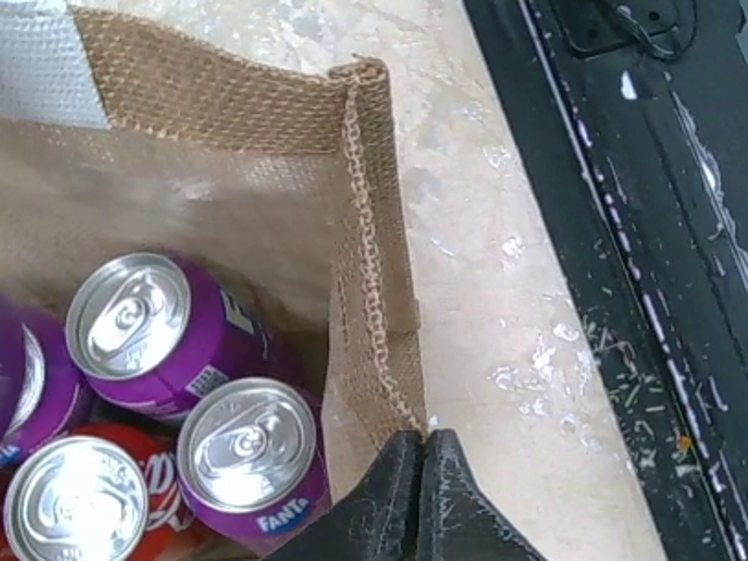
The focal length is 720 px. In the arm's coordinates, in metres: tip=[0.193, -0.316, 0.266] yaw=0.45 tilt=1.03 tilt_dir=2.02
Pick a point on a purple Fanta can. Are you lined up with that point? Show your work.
Purple Fanta can: at (158, 335)
Spot straight below the gripper: (446, 464)
Gap right in the picture ≈ -0.110 m
Gap up in the picture ≈ 0.048 m
Picture right, in the arm's axes = (cos(yaw), sin(yaw)) = (cos(0.45), sin(0.45)) = (0.900, 0.435)
Picture up, in the arm's axes = (-sin(yaw), cos(yaw)) = (-0.435, 0.900)
Move = gap right × picture right + gap up × picture up = -0.110 × (0.900, 0.435) + 0.048 × (-0.435, 0.900) = (-0.120, -0.005) m
New position = tip + move = (0.193, -0.316) + (-0.120, -0.005) = (0.073, -0.321) m
Distance to move = √((-0.120)² + (-0.005)²) = 0.120 m
Lined up (within 0.02 m)? 0.120 ≥ 0.02, so no
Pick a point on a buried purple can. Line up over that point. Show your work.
Buried purple can: at (254, 479)
Spot straight below the gripper: (446, 464)
Gap right in the picture ≈ -0.071 m
Gap up in the picture ≈ -0.007 m
Picture right, in the arm's axes = (cos(yaw), sin(yaw)) = (cos(0.45), sin(0.45)) = (0.900, 0.435)
Picture up, in the arm's axes = (-sin(yaw), cos(yaw)) = (-0.435, 0.900)
Move = gap right × picture right + gap up × picture up = -0.071 × (0.900, 0.435) + (-0.007) × (-0.435, 0.900) = (-0.061, -0.037) m
New position = tip + move = (0.193, -0.316) + (-0.061, -0.037) = (0.132, -0.353) m
Distance to move = √((-0.061)² + (-0.037)²) = 0.071 m
Lined up before moving (within 0.02 m)? 0.071 ≥ 0.02, so no
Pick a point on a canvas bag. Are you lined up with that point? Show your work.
Canvas bag: at (57, 138)
Spot straight below the gripper: (446, 464)
Gap right in the picture ≈ -0.102 m
Gap up in the picture ≈ 0.084 m
Picture right, in the arm's axes = (cos(yaw), sin(yaw)) = (cos(0.45), sin(0.45)) = (0.900, 0.435)
Picture up, in the arm's axes = (-sin(yaw), cos(yaw)) = (-0.435, 0.900)
Move = gap right × picture right + gap up × picture up = -0.102 × (0.900, 0.435) + 0.084 × (-0.435, 0.900) = (-0.128, 0.031) m
New position = tip + move = (0.193, -0.316) + (-0.128, 0.031) = (0.065, -0.285) m
Distance to move = √((-0.128)² + 0.031²) = 0.132 m
Lined up (within 0.02 m)? 0.132 ≥ 0.02, so no
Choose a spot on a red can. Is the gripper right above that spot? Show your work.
Red can: at (175, 534)
Spot straight below the gripper: (446, 464)
Gap right in the picture ≈ -0.108 m
Gap up in the picture ≈ -0.029 m
Picture right, in the arm's axes = (cos(yaw), sin(yaw)) = (cos(0.45), sin(0.45)) = (0.900, 0.435)
Picture up, in the arm's axes = (-sin(yaw), cos(yaw)) = (-0.435, 0.900)
Move = gap right × picture right + gap up × picture up = -0.108 × (0.900, 0.435) + (-0.029) × (-0.435, 0.900) = (-0.085, -0.073) m
New position = tip + move = (0.193, -0.316) + (-0.085, -0.073) = (0.108, -0.389) m
Distance to move = √((-0.085)² + (-0.073)²) = 0.112 m
Lined up (within 0.02 m)? 0.112 ≥ 0.02, so no
